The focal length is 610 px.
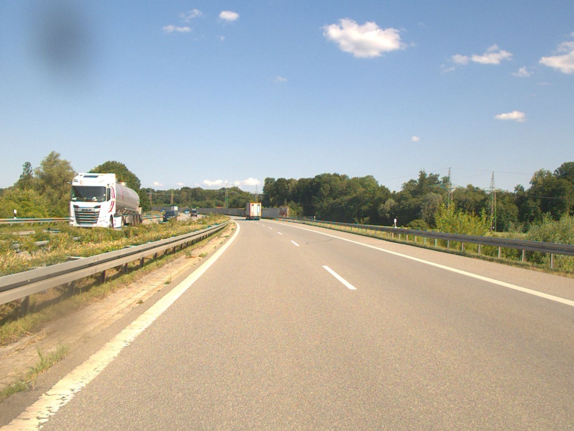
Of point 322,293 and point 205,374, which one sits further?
point 322,293

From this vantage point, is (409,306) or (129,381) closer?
(129,381)

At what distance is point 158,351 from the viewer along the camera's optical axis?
679 centimetres

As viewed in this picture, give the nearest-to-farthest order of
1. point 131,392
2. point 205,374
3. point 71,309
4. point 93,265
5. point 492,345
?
point 131,392
point 205,374
point 492,345
point 71,309
point 93,265

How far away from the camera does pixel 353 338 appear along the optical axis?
753cm

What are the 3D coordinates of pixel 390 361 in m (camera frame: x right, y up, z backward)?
(1.08, -1.45, -6.38)

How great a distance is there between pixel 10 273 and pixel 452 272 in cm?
1212

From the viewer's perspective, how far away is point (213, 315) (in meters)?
9.21

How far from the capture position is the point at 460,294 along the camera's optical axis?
11.8 metres

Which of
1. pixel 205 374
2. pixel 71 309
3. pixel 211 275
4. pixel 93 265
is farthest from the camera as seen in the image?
pixel 211 275

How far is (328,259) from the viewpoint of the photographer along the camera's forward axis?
21.0 meters

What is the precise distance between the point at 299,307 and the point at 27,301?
4206 millimetres

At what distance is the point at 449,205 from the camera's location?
39180 millimetres

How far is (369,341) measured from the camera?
7.41 m

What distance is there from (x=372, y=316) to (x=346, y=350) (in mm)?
2486

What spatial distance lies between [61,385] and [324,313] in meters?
4.78

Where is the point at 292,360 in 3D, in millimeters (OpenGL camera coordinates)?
(56, -1445, -6403)

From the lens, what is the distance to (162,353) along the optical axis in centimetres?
668

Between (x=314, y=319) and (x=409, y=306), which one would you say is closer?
(x=314, y=319)

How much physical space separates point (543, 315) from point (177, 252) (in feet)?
46.2

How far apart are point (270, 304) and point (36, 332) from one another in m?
3.91

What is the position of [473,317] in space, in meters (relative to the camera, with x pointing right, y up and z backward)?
(2.80, -1.45, -9.18)

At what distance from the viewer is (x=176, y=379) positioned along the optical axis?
567cm
